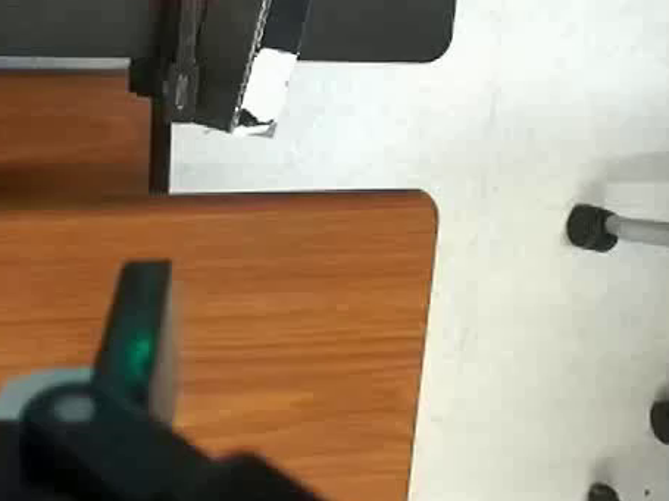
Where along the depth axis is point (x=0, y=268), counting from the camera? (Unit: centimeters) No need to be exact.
60
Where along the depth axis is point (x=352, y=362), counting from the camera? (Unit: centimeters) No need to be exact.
69
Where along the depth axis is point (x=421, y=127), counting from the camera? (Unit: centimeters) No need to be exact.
147
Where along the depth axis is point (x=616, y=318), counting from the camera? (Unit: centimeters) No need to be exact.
168
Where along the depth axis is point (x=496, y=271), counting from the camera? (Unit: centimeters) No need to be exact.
159
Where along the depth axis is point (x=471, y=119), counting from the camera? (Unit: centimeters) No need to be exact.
149
